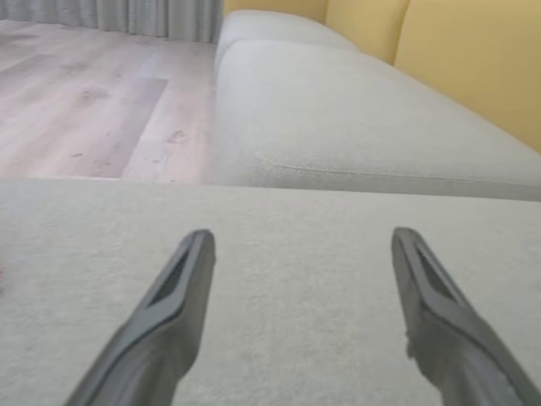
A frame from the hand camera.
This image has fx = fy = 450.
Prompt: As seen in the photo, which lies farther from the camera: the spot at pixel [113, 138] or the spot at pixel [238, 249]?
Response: the spot at pixel [113, 138]

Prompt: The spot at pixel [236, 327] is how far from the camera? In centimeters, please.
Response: roughly 24.2 centimeters

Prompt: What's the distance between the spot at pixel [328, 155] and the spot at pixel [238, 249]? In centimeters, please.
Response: roughly 33.6 centimeters

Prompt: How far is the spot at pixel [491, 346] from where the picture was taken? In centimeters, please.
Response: roughly 6.9 centimeters

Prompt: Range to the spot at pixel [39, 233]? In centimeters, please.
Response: roughly 30.9 centimeters

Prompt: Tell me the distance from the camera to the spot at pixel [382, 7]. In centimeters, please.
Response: roughly 173.5 centimeters

